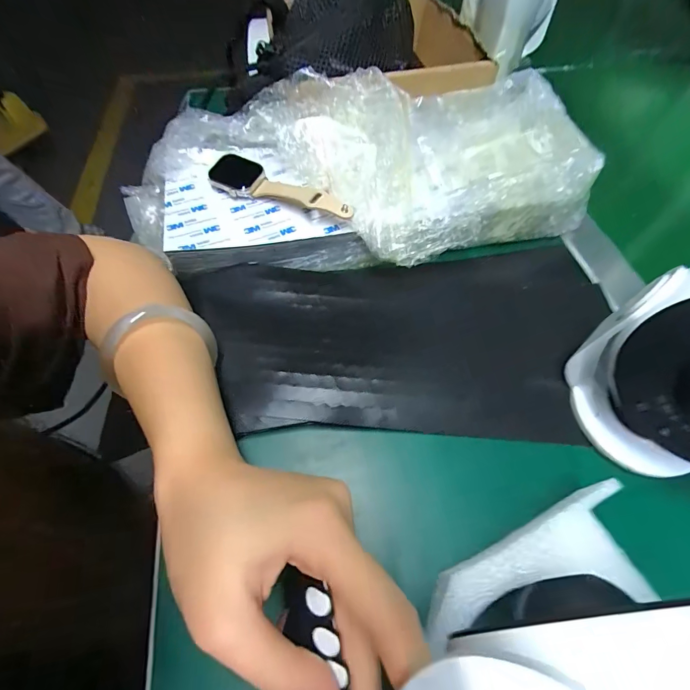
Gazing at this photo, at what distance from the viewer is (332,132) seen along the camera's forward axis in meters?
0.31

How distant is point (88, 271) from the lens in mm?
237

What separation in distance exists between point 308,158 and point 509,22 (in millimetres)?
283

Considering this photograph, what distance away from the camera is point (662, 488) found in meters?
0.23

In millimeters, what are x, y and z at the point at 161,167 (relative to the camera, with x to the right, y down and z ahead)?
(-156, -150, 319)

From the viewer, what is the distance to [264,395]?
0.805ft

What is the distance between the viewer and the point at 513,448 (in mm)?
240

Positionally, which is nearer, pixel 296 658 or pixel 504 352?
pixel 296 658

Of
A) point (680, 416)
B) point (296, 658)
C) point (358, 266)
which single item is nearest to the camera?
point (296, 658)

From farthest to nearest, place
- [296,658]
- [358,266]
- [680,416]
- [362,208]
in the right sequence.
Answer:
[358,266], [362,208], [680,416], [296,658]

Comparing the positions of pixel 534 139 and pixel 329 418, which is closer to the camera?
pixel 329 418

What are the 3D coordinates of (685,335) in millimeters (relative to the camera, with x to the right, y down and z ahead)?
(162, -5, 179)

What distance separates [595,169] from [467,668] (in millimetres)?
330

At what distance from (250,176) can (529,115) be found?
0.25 m

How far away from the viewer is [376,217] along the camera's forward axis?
0.28 m

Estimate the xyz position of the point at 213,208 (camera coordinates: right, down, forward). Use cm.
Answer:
(-10.7, -11.1, 30.6)

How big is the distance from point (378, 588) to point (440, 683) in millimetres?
27

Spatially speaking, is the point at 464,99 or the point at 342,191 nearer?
the point at 342,191

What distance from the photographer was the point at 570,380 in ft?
0.81

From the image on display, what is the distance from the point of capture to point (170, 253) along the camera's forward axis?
0.909 feet

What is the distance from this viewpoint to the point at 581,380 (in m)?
0.25

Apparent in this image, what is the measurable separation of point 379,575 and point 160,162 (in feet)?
1.14

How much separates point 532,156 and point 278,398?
0.28 metres
